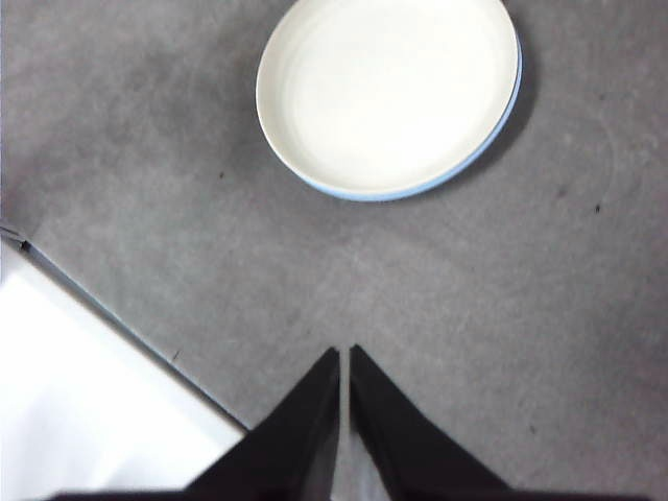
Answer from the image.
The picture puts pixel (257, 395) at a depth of 349 mm.
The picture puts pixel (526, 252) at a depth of 319 mm.
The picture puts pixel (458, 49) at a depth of 373 mm.
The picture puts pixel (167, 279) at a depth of 406 mm.
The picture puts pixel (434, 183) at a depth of 336 mm.
